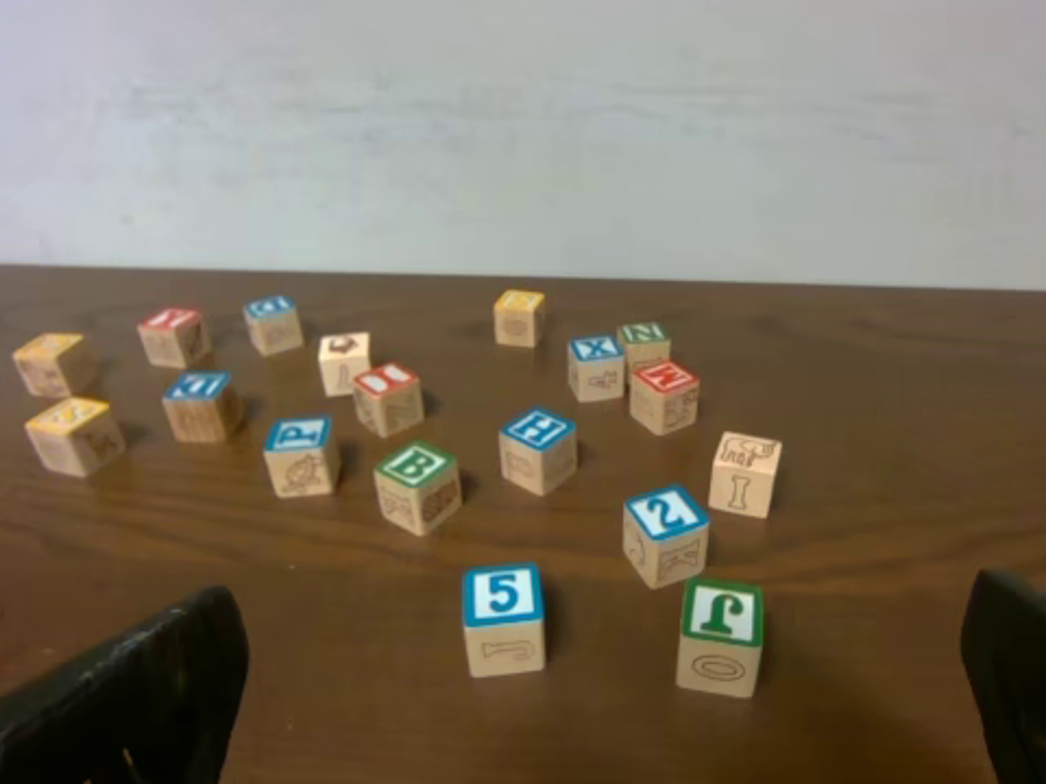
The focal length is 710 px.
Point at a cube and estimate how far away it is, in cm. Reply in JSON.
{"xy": [502, 591], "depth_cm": 27.7}
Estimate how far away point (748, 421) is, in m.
0.43
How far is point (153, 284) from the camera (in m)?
0.61
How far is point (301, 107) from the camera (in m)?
0.56
